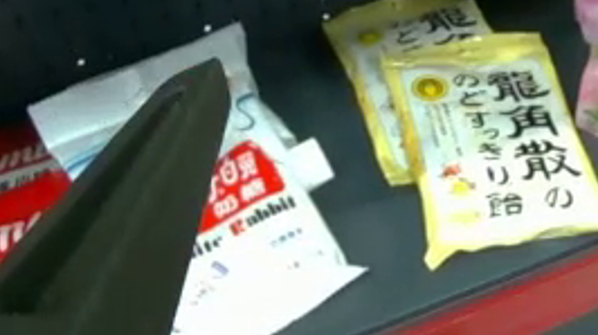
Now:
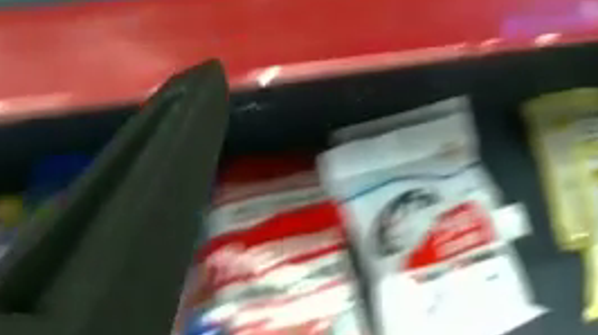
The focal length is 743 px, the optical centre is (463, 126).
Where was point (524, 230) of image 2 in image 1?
[324, 171]
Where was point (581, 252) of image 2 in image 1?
[415, 184]
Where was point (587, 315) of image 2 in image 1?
[430, 261]
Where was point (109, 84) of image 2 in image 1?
out of view
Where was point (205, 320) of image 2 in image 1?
out of view
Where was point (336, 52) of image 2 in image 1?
out of view
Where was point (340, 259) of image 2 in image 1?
hidden
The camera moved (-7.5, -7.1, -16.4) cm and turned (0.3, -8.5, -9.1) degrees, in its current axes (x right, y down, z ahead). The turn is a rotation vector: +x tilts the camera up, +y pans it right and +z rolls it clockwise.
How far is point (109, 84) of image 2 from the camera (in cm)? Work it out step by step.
In image 1: out of view, so can't triangulate
Depth by eye ≈ 29.2 cm
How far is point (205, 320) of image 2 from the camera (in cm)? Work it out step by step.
In image 1: out of view, so can't triangulate
Depth by eye ≈ 62.4 cm
